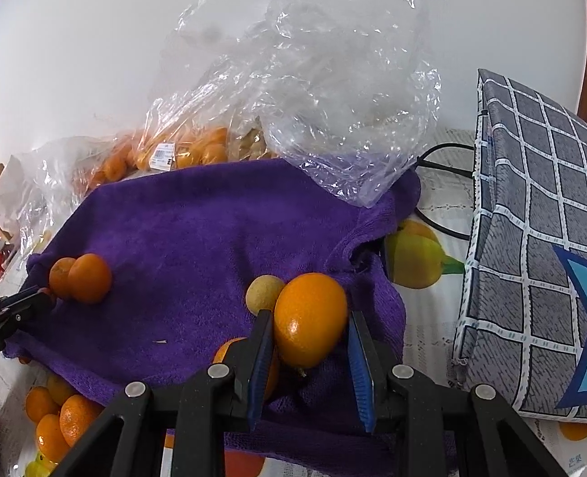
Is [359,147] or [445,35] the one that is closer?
[359,147]

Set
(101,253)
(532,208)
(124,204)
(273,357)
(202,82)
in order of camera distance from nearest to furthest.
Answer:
(273,357), (532,208), (101,253), (124,204), (202,82)

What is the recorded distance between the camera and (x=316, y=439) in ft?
0.264

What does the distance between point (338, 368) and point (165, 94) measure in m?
0.416

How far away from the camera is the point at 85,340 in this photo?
16.3 cm

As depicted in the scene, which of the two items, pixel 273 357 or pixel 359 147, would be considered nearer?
pixel 273 357

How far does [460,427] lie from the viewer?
57mm

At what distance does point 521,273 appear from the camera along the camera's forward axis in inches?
5.04

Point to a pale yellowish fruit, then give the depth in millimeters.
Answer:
[263, 294], 148 millimeters

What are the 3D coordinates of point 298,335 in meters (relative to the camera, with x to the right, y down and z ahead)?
(0.002, 0.038, 0.105)

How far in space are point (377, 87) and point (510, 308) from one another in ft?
0.581

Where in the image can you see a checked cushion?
(567, 239)

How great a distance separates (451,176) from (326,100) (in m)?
0.139

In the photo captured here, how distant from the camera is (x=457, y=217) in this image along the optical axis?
19.8cm

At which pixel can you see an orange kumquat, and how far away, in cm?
(310, 318), 10.7 cm

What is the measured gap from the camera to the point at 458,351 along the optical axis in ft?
0.363

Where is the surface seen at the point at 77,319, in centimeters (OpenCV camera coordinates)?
(-18.8, 6.7, 17.9)

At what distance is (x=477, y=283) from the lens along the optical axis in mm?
132

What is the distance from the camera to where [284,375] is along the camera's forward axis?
124mm

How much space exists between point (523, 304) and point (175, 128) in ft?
1.365
